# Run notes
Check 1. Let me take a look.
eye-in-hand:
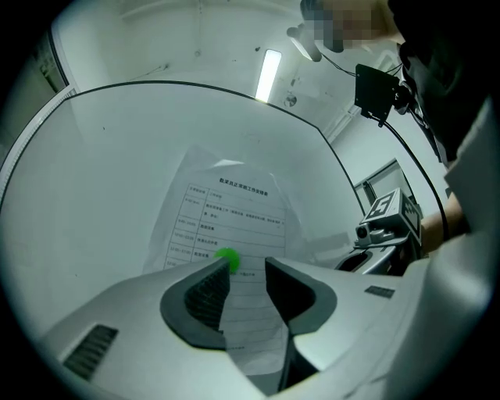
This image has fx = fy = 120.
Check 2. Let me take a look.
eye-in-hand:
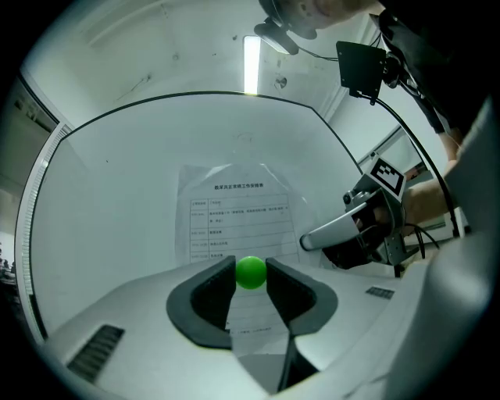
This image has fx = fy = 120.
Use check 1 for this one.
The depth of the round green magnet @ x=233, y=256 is 0.13 m.
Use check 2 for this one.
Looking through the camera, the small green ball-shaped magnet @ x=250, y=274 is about 0.11 m away.
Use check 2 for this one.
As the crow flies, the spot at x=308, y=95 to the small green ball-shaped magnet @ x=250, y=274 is 3.14 m.
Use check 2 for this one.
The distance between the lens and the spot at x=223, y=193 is 0.19 m.
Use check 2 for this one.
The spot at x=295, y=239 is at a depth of 0.18 m.
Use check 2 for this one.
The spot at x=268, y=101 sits 0.36 m from the camera.
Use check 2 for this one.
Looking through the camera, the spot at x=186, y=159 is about 0.20 m away.
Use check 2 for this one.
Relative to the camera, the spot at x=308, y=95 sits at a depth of 1.87 m.
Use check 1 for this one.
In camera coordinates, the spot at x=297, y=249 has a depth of 0.17 m.
